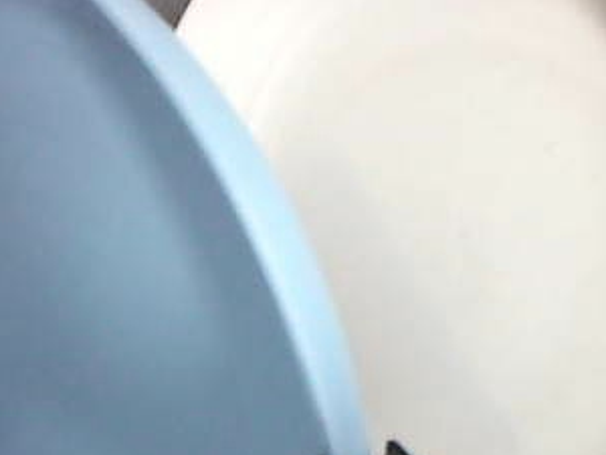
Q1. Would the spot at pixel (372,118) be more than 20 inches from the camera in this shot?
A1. nope

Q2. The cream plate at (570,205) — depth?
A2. It's 8.9 inches away.

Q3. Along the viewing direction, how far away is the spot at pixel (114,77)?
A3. 6.1 inches.

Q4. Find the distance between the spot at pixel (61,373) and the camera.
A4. It's about 7.2 inches away.

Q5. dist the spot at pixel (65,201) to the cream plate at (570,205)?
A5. It's about 4.8 inches.

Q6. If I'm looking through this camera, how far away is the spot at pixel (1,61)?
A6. About 6.8 inches.

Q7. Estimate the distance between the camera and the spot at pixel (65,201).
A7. Close to 6.7 inches.

